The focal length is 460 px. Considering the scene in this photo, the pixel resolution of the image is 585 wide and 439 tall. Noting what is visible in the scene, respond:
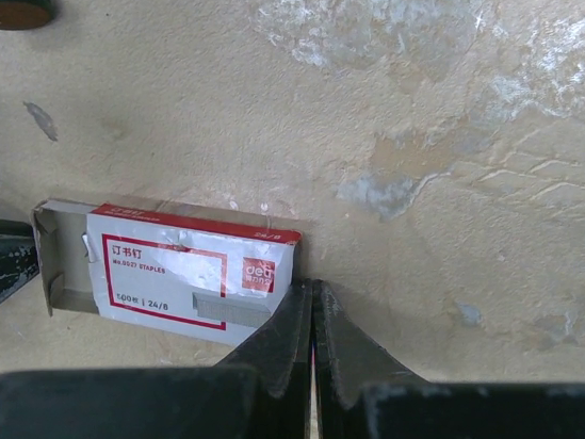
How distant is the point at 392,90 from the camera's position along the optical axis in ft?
0.409

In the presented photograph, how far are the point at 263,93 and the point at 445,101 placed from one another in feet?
0.166

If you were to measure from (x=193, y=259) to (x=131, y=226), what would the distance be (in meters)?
0.022

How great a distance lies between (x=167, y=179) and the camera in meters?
0.151

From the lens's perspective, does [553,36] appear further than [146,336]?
No

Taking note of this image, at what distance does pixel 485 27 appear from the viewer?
114 mm

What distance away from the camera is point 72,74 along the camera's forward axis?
147 mm

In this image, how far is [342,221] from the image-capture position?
14.0 cm

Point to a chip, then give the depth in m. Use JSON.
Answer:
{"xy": [6, 1], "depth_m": 0.126}

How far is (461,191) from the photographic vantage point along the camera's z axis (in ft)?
0.422

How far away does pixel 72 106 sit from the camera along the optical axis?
0.494ft

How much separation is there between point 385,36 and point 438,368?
104mm

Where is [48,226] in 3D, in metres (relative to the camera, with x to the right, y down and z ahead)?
(-0.082, 0.002, 0.160)

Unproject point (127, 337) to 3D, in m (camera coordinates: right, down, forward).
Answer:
(-0.063, 0.045, 0.178)

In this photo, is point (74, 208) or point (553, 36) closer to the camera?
point (553, 36)

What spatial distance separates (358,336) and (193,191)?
3.10 inches

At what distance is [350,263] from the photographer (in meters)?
0.144

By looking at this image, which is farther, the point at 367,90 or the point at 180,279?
the point at 180,279
